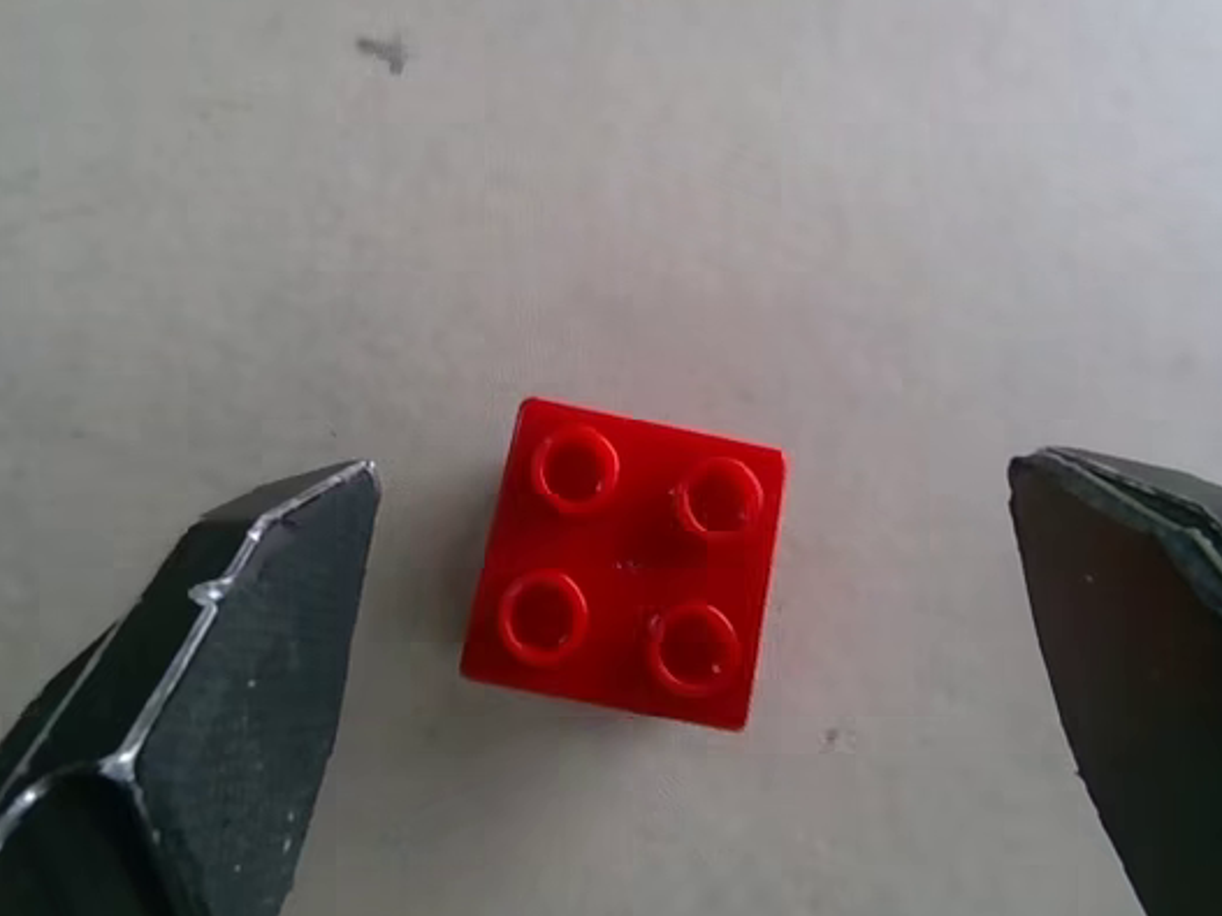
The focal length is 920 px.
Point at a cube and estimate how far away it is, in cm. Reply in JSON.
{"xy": [636, 560], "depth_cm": 10.2}
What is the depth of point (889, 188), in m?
0.154
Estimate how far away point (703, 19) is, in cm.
15.8
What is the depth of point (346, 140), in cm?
14.7
